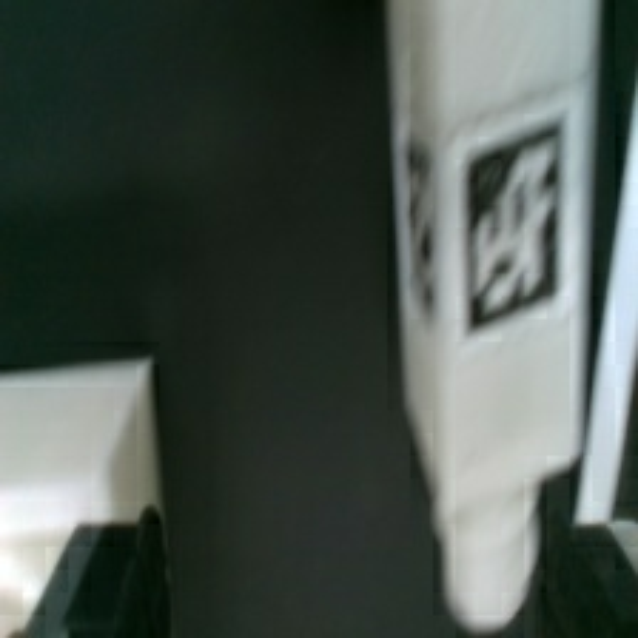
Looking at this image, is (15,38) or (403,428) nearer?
(15,38)

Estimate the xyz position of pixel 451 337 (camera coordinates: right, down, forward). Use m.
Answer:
(0.030, 0.003, 0.104)

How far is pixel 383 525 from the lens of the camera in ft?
0.447

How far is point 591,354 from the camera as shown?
13.2 cm

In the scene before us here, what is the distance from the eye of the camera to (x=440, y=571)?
0.142 m

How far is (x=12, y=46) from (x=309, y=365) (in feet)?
0.273

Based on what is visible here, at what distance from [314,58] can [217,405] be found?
0.058 meters

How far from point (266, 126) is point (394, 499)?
0.072 metres

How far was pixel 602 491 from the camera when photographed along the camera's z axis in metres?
0.142

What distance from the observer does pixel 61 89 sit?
106mm

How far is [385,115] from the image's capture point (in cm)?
11.5

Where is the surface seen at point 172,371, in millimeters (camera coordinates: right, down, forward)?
(-41, 9, 122)

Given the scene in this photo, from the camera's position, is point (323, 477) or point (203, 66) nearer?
point (203, 66)

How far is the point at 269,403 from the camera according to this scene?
126 millimetres

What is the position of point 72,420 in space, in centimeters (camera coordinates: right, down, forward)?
(-6.2, 1.5, 11.2)

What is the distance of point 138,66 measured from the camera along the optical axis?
0.107 metres

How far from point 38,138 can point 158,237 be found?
0.030 metres

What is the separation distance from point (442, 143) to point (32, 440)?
0.103 metres

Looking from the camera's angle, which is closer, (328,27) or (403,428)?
(328,27)

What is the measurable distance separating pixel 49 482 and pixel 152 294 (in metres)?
0.034

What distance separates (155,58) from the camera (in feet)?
0.351
